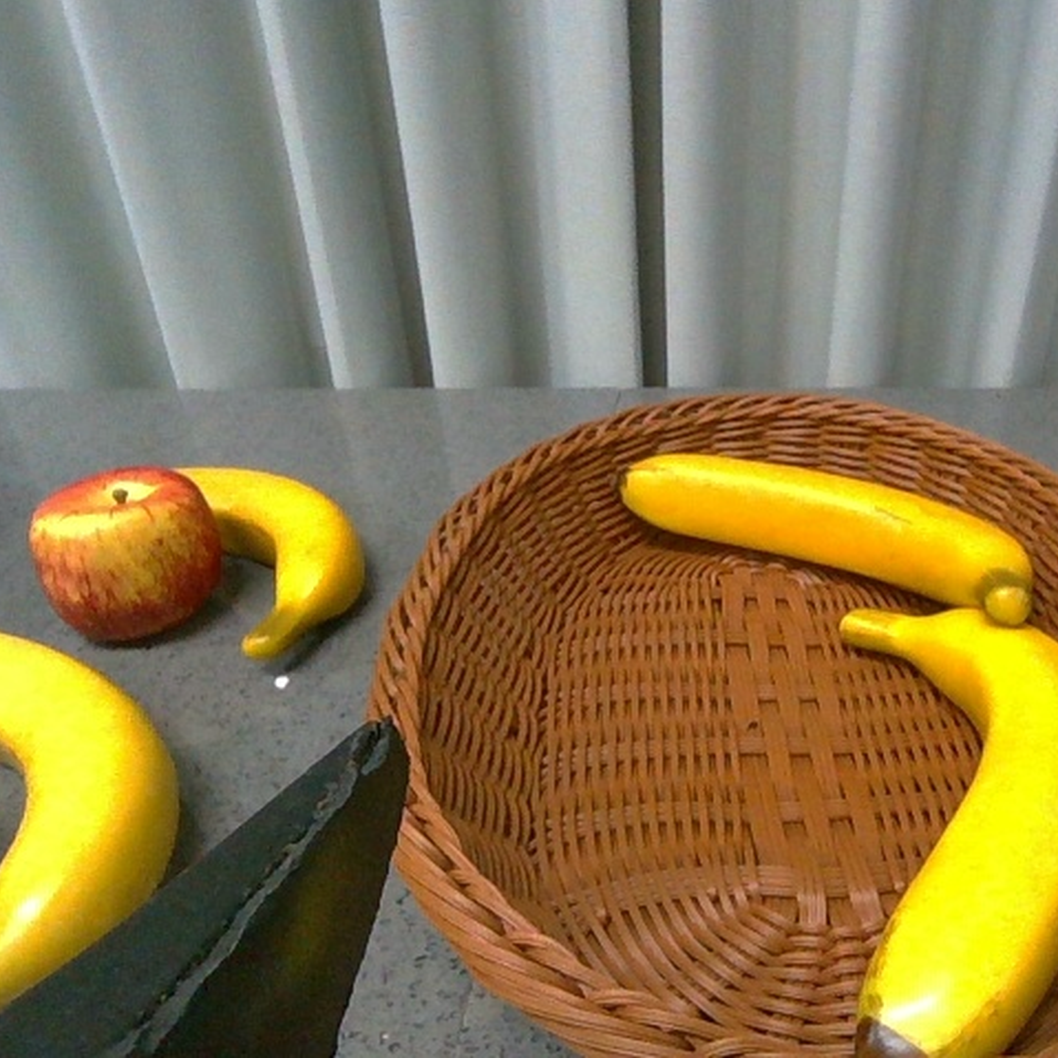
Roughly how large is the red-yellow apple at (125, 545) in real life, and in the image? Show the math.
Real size ~ 7.2 cm
Edge pixels: (101, 472), (154, 631)
Size in pixels = sqrt((154 - 101)**2 + (631 - 472)**2) = 168 px
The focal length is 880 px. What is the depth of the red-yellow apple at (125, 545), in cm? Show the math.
Depth = focal length * real size / size in pixels = 880 * 7.2 / 168 = 37.7 cm
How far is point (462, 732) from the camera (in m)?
0.273
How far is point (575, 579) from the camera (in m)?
0.384
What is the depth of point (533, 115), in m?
0.576
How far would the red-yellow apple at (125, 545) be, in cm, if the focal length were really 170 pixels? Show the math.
Depth = focal length * real size / size in pixels = 170 * 7.2 / 168 = 7.3 cm
